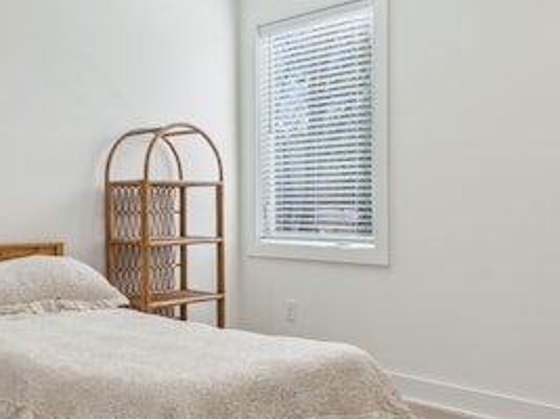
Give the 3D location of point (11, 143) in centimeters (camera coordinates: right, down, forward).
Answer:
(-142, -35, 364)

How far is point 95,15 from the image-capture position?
13.4 ft

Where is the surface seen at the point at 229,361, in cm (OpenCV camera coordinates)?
(-16, 46, 218)

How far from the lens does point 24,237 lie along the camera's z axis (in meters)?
3.69

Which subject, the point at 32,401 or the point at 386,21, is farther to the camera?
the point at 386,21

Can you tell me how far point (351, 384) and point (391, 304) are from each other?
204 centimetres

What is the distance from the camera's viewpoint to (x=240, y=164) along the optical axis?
505cm

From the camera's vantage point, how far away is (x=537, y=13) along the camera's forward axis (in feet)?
12.3

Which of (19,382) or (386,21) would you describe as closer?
(19,382)

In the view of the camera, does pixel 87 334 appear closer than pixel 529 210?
Yes

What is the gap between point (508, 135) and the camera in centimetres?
386

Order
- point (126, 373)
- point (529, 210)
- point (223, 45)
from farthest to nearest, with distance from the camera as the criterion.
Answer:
point (223, 45) > point (529, 210) > point (126, 373)

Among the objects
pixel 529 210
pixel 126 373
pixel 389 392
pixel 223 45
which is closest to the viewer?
pixel 126 373

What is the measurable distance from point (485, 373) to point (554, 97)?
139cm

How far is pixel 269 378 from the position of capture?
2.08 m

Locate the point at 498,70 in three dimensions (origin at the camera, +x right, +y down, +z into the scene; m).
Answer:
(1.04, -0.69, 3.89)

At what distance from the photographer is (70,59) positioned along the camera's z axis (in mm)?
3945

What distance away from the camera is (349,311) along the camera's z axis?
14.6 feet

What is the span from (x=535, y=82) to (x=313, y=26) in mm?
1423

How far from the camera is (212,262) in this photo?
16.0 feet

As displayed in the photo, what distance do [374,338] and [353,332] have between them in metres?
0.14

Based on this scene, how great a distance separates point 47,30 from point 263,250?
6.62 ft

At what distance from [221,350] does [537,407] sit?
2028 millimetres
